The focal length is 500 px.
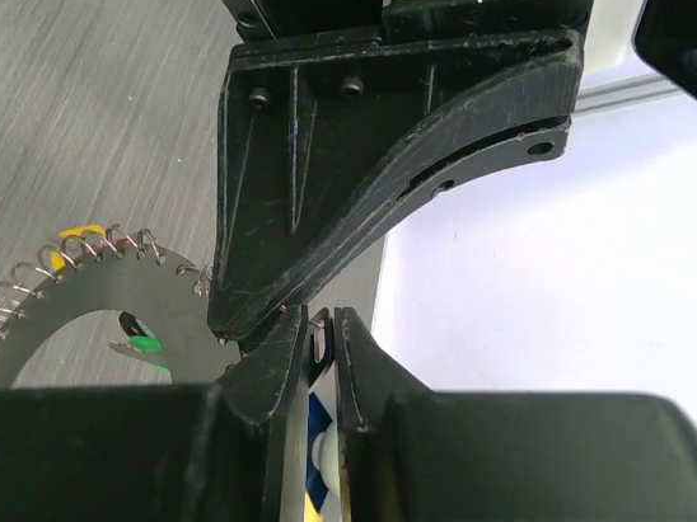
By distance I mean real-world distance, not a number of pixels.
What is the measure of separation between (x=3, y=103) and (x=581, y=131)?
2.496 ft

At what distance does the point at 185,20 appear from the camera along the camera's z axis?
0.507 meters

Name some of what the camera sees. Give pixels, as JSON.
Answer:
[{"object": "keyring", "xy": [89, 292]}]

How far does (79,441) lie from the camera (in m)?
0.032

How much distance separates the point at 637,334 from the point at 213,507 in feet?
2.284

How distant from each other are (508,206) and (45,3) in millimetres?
655

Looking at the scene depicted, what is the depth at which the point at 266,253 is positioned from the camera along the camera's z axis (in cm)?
14.3

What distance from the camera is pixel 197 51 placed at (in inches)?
20.45

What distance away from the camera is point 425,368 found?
2.462 feet

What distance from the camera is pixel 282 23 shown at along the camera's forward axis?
0.145 meters

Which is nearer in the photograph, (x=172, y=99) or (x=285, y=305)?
(x=285, y=305)

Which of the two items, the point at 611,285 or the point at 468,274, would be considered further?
the point at 468,274

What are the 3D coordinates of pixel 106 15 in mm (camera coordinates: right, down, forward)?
(-215, -218, 430)

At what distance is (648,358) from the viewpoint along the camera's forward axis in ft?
1.998

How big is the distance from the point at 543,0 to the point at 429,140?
40mm

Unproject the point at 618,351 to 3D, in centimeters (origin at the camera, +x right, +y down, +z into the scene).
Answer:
(33.7, 11.3, 62.9)

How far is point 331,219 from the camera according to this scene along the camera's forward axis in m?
0.137

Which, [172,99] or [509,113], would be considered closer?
[509,113]
